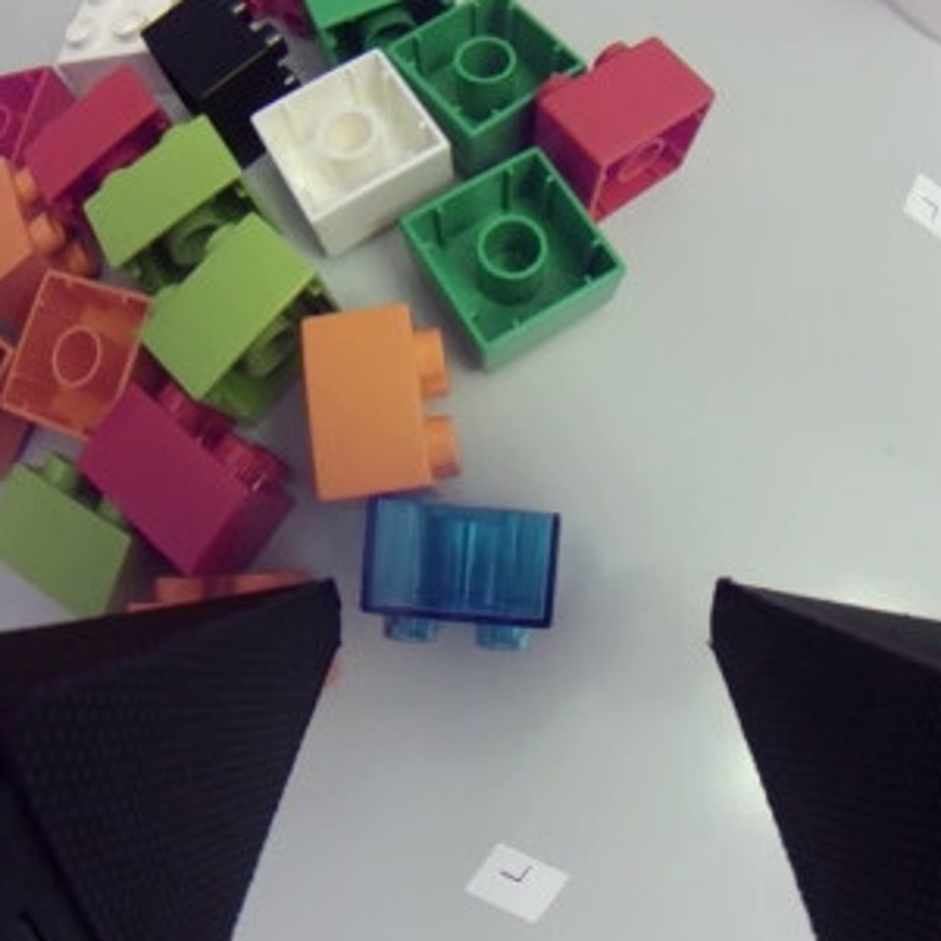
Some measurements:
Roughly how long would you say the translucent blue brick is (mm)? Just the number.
31
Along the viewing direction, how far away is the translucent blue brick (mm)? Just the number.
113
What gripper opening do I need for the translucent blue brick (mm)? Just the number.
18
